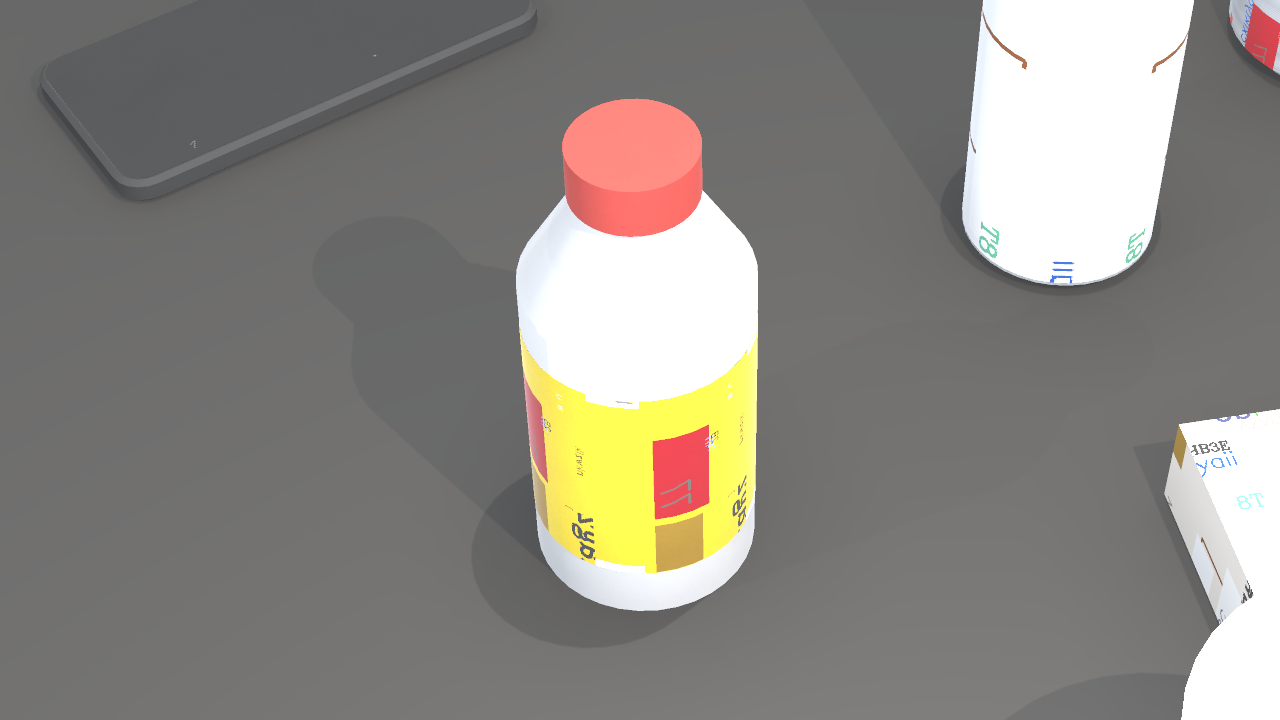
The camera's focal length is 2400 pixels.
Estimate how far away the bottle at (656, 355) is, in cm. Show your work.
Physical size ≈ 5.3 cm
Edge pixels: (522, 355), (756, 355)
Size in pixels = 756 - 522 = 234 px
Distance = focal length × physical size / size in pixels = 2400 × 5.3 / 234 = 54.4 cm
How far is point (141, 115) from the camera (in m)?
0.707
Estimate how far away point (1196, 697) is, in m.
0.440
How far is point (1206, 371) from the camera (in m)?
0.638
